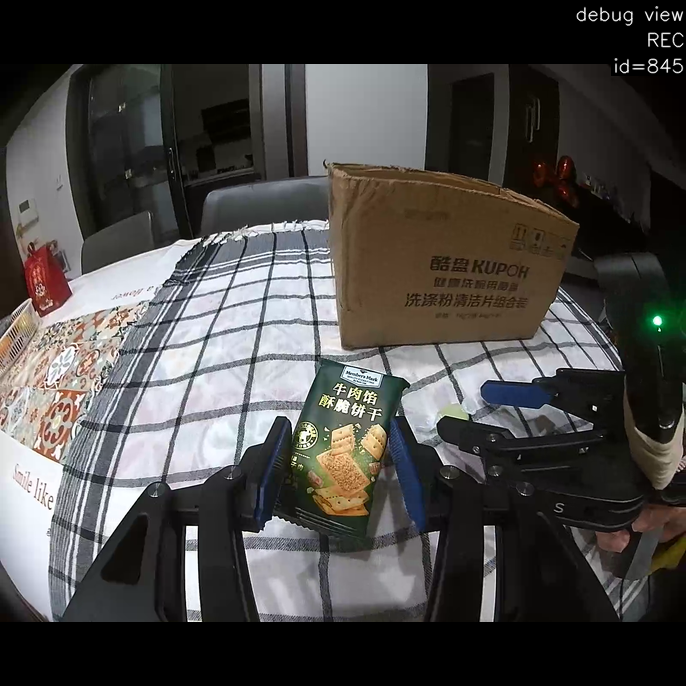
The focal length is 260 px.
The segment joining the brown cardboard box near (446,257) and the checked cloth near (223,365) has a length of 213 millimeters.
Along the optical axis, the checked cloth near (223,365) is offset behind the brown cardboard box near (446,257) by 53 millimeters.
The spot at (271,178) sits 1200 millimeters from the camera.
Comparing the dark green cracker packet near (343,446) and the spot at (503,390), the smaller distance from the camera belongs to the dark green cracker packet near (343,446).
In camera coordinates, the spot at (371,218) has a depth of 154 millimeters.
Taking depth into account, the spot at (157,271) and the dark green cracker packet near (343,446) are 525 millimeters apart.
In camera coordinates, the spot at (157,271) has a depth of 418 millimeters.
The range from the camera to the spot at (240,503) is 67 millimeters.
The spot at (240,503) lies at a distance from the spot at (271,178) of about 1579 millimeters.
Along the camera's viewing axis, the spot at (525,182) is 1561 millimeters out.
